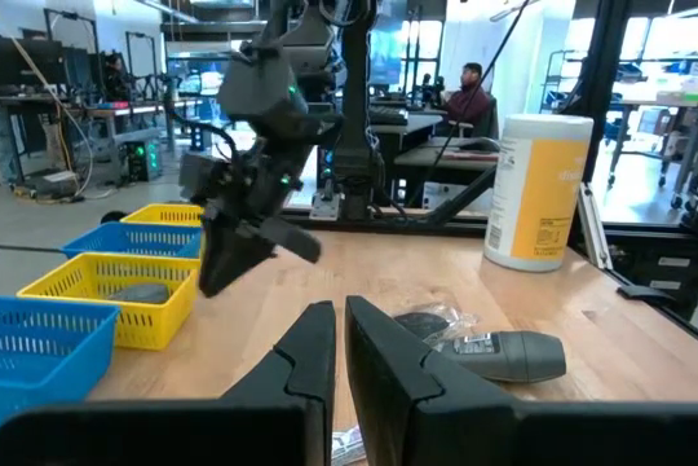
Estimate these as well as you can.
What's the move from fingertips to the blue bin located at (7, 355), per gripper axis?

left by 283 mm, then down by 180 mm, then forward by 231 mm

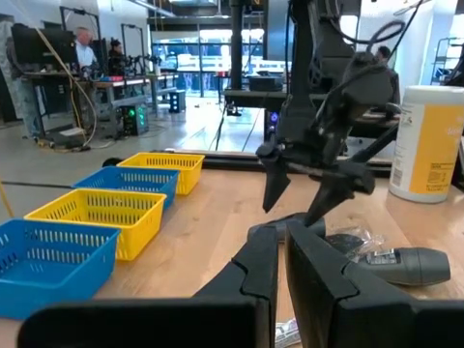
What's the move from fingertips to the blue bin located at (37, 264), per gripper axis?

left by 278 mm, then down by 180 mm, then forward by 233 mm

